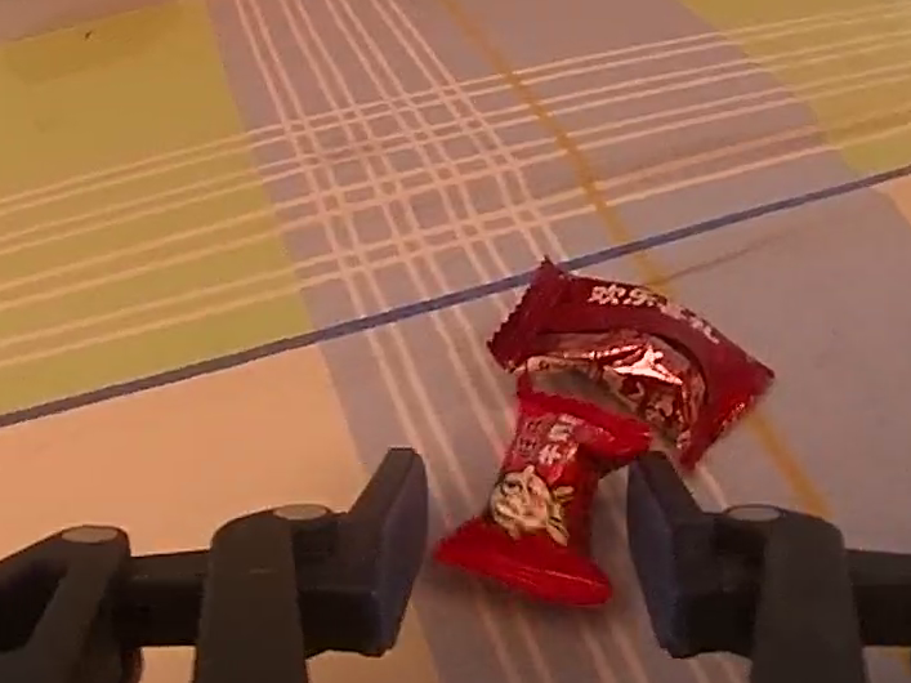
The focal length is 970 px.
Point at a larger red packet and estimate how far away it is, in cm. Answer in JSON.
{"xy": [648, 371], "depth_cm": 17.8}
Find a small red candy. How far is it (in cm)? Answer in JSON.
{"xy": [539, 519], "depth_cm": 15.3}
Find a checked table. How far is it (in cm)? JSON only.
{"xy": [43, 223], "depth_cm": 23.0}
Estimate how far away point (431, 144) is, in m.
0.254
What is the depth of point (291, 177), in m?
0.244
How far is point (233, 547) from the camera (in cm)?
9.1
